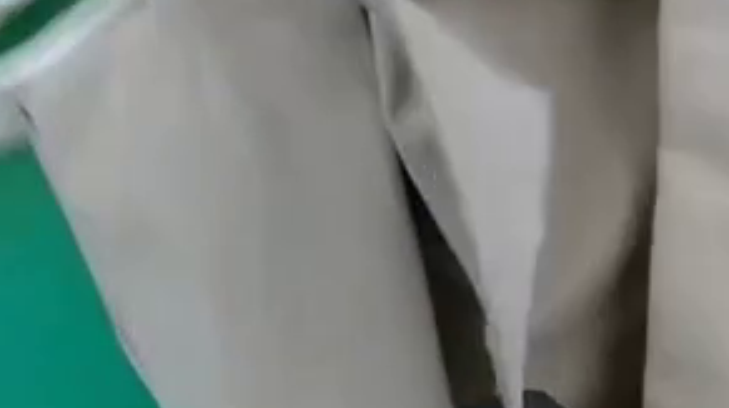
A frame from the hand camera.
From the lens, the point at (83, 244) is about 0.225 metres away.
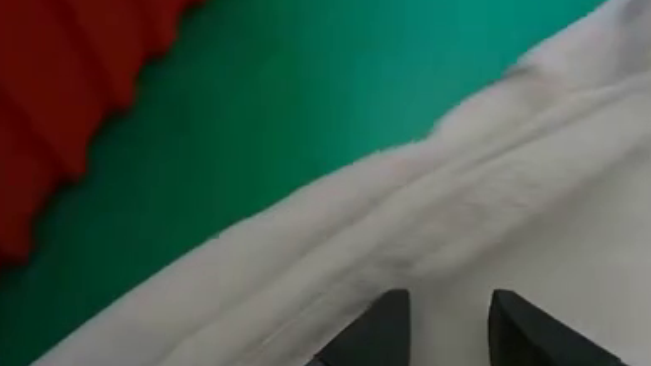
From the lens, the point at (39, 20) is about 0.159 metres away.
